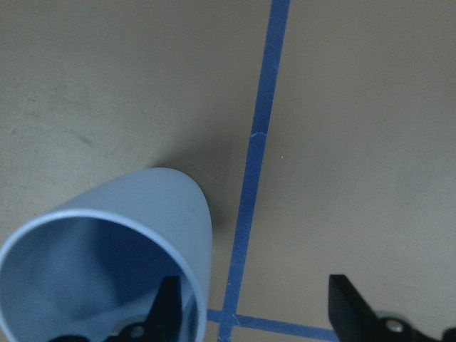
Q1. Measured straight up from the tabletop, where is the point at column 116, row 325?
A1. 0.08 m

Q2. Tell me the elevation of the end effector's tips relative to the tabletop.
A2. 0.06 m

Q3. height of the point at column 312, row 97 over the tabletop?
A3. 0.00 m

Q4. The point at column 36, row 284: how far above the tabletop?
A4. 0.09 m

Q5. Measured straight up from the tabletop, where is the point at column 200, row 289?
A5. 0.10 m

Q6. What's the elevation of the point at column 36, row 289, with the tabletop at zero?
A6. 0.09 m

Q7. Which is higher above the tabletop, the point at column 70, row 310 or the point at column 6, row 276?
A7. the point at column 6, row 276

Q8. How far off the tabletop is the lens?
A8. 0.20 m

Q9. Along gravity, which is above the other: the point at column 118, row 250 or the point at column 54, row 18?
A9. the point at column 118, row 250

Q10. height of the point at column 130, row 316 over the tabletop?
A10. 0.07 m

